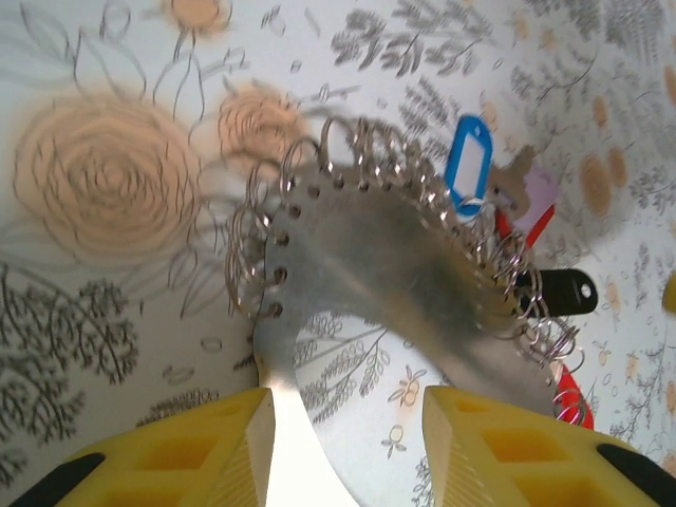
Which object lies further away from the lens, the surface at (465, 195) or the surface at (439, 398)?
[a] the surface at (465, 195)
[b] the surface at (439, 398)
a

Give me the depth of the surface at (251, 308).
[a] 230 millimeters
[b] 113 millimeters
b

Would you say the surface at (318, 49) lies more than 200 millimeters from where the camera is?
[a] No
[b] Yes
a

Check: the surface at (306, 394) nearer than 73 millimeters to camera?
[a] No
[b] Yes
a

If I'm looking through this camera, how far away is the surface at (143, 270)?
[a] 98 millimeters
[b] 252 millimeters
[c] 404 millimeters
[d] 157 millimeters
a

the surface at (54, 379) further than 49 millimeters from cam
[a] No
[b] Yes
b

